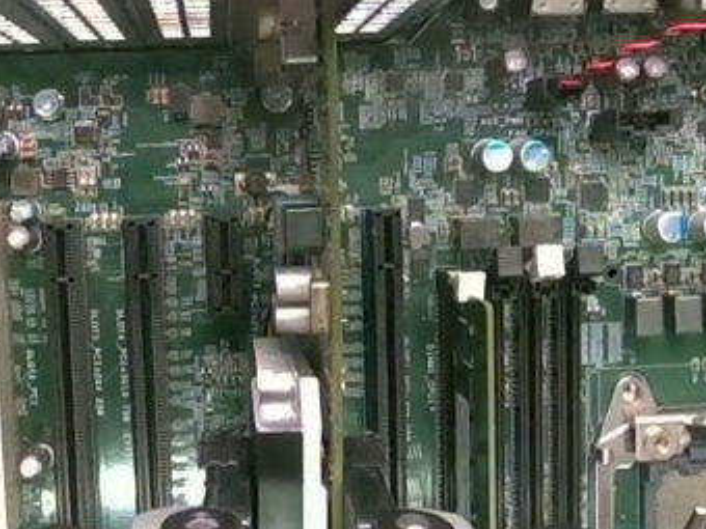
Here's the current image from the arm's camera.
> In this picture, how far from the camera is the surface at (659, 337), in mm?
about 232 mm
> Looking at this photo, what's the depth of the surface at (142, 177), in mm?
about 204 mm
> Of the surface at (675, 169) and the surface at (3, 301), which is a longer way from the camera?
the surface at (675, 169)
